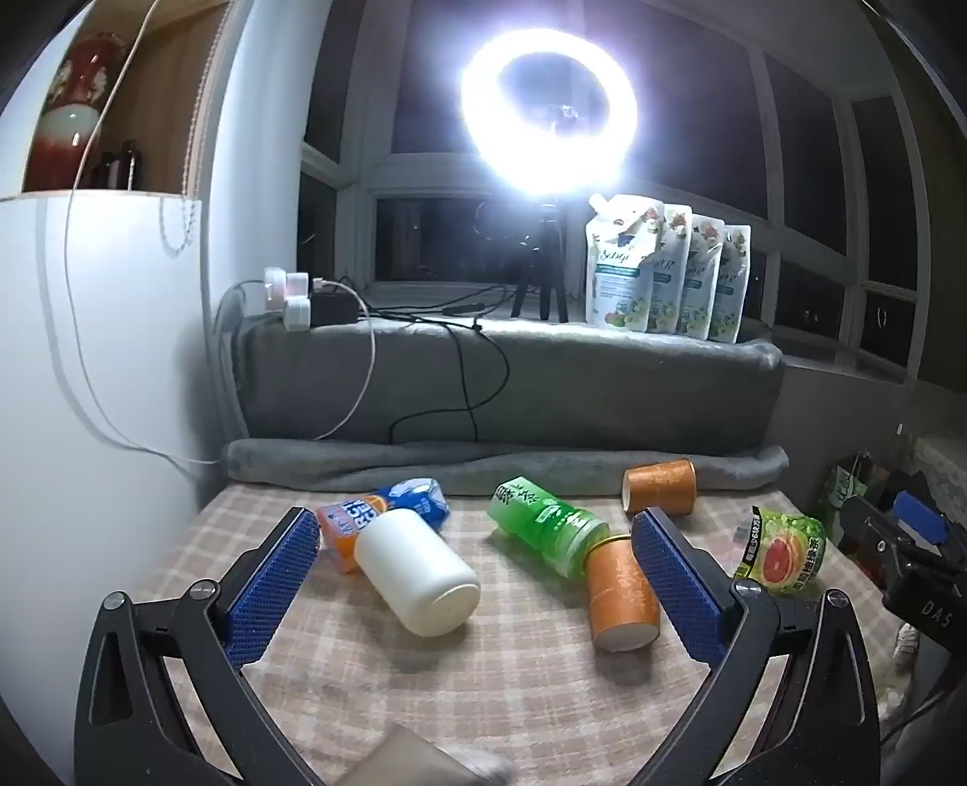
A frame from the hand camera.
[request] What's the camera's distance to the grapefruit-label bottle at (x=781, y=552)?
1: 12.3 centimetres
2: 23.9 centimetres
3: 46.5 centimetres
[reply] 2: 23.9 centimetres
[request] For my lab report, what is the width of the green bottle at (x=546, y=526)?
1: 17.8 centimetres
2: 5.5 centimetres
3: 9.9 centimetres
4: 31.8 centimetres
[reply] 2: 5.5 centimetres
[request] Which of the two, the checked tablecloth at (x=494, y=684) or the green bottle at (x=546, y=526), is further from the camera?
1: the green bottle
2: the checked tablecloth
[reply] 1: the green bottle
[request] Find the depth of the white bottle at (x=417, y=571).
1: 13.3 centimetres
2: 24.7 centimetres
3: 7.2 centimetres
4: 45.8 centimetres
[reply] 2: 24.7 centimetres
